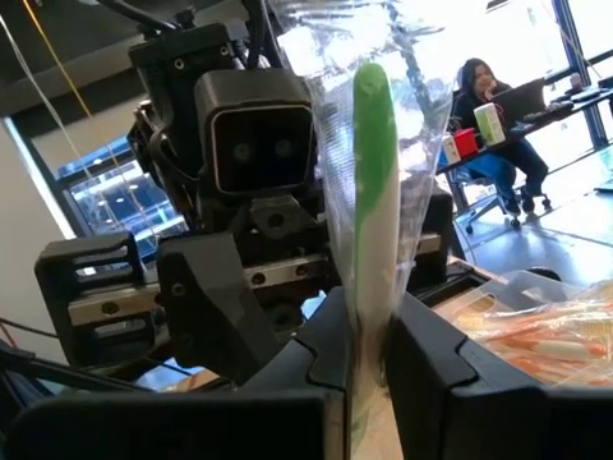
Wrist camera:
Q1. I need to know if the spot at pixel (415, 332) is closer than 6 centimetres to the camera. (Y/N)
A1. N

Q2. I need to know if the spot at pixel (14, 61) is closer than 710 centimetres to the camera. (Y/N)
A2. Y

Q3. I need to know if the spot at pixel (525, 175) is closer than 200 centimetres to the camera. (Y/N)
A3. N

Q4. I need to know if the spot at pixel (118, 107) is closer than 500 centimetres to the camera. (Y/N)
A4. Y

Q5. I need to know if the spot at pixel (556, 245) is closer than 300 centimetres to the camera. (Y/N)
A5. Y

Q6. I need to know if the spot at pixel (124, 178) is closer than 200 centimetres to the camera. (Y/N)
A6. N

